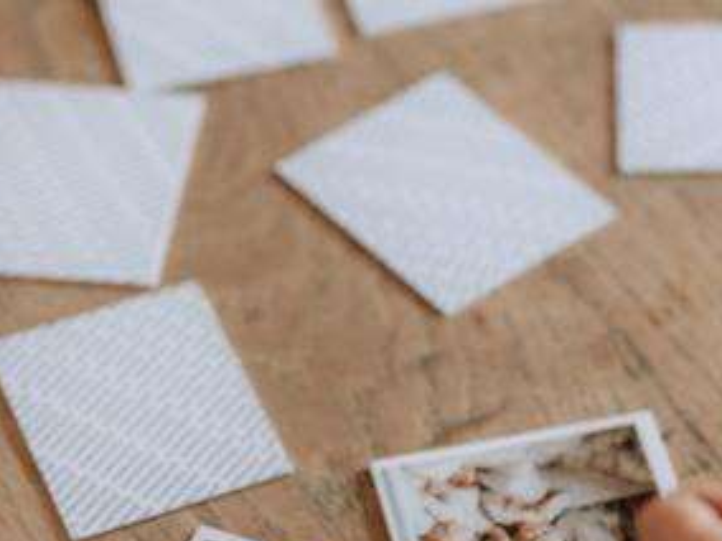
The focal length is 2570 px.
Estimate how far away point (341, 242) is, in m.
0.704
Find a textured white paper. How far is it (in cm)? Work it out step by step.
Location: (446, 194)
Endpoints: (288, 158), (601, 227)
Apparent span = √((601 - 288)² + (227 - 158)²) = 321 px
True span ≈ 9.0 cm
Distance = focal length × true span / apparent span = 2570 × 9.0 / 321 = 72.1 cm
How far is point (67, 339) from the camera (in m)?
0.681
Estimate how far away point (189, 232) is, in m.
0.705
